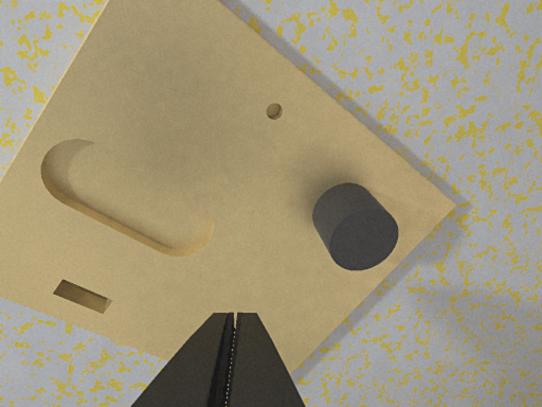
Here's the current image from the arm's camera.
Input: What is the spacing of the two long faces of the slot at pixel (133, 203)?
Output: 24 mm
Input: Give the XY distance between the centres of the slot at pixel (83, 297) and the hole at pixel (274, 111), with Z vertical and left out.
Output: 94 mm
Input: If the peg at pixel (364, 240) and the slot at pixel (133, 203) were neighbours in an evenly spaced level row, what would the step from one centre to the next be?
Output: 74 mm
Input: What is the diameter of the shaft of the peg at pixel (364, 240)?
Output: 24 mm
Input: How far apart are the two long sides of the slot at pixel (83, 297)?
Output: 7 mm
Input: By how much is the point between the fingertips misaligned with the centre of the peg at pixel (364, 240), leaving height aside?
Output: 46 mm
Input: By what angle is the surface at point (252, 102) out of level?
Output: 0 degrees
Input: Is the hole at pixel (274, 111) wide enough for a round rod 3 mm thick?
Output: Yes
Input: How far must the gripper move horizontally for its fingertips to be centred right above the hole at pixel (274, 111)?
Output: 45 mm
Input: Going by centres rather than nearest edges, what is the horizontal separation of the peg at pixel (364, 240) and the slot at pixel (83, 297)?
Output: 99 mm
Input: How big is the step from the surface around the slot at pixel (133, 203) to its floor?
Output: 5 mm
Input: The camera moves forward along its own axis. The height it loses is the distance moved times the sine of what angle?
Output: 61 degrees
